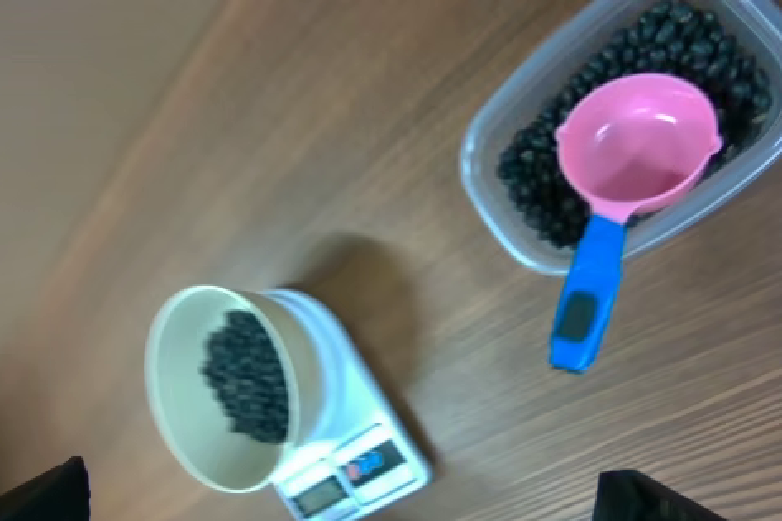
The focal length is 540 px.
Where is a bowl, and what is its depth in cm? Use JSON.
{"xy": [232, 462], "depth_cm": 46.4}
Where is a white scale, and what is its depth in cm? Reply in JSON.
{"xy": [357, 468], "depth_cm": 46.0}
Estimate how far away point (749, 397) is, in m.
0.318
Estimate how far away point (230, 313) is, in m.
0.481
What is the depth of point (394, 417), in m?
0.441
